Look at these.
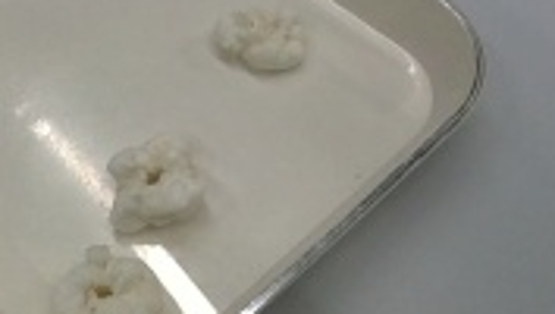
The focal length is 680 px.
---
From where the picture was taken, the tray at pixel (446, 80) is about 7.4 inches away.
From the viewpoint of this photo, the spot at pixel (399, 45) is 7.9 inches away.
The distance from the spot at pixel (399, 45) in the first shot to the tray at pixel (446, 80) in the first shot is 0.8 inches.
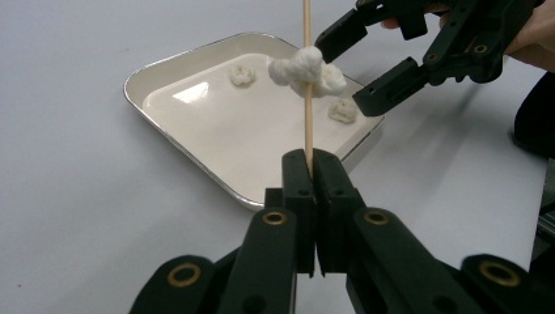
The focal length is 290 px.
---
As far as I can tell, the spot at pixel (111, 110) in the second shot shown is 7.7 inches from the camera.
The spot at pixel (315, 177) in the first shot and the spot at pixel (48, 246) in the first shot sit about 2.7 inches from each other.
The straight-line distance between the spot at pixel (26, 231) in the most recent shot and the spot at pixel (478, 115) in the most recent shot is 13.7 inches.
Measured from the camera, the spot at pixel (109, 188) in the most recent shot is 6.2 inches away.
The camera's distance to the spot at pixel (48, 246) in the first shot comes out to 6.4 inches.
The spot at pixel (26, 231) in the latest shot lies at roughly 5.3 inches from the camera.
